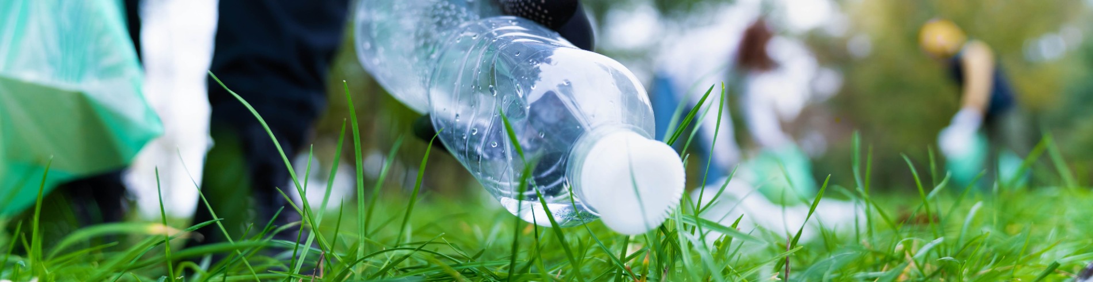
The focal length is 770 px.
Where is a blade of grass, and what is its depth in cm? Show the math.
Pixel: (325, 199)
Opposite edges: (297, 270), (342, 119)
Span in pixels = sqrt((342 - 297)^2 + (270 - 119)^2) = 158 px
Real span ≈ 5.0 cm
Distance from the camera = focal length * real span / span in pixels = 770 * 5.0 / 158 = 24.4 cm
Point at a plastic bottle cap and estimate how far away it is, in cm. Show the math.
Pixel: (632, 182)
Opposite edges: (585, 159), (677, 204)
Span in pixels = sqrt((677 - 585)^2 + (204 - 159)^2) = 102 px
Real span ≈ 3.0 cm
Distance from the camera = focal length * real span / span in pixels = 770 * 3.0 / 102 = 22.6 cm
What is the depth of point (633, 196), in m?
0.22
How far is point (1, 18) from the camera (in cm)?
34.2
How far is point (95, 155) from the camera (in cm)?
35.9
